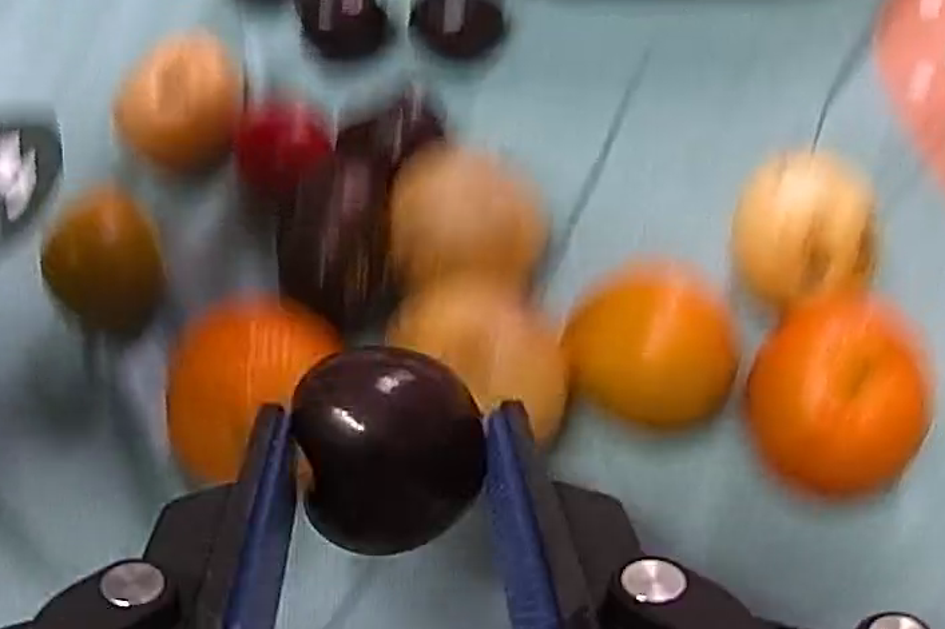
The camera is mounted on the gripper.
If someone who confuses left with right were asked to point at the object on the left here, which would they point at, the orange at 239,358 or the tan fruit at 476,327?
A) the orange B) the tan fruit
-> B
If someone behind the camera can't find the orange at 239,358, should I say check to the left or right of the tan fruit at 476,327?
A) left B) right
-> A
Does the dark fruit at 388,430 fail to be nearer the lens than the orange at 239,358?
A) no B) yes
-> A
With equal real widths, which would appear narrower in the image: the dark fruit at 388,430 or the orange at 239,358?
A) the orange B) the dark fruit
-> A
